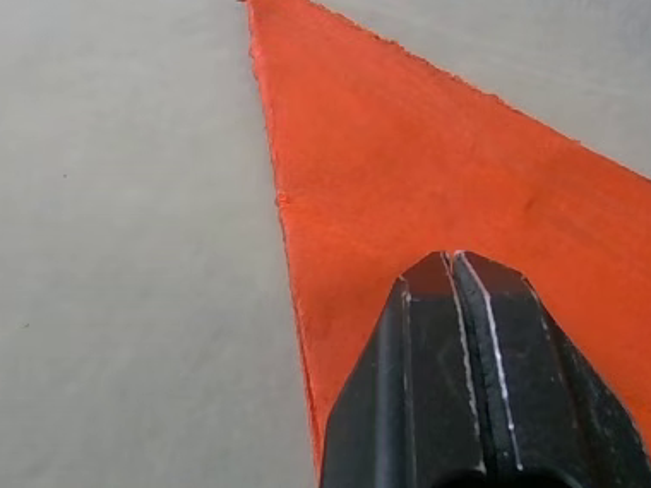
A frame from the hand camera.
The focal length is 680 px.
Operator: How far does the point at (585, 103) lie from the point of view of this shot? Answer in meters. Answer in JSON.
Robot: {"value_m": 0.119}
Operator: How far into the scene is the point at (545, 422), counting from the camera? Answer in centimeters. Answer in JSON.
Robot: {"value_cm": 5.9}
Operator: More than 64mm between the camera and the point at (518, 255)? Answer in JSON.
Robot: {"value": true}
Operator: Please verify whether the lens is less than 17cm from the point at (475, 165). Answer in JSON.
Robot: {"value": true}
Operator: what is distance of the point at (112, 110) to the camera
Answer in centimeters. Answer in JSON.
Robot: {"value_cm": 12.6}
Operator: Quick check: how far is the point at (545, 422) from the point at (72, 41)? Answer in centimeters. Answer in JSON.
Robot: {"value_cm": 11.7}
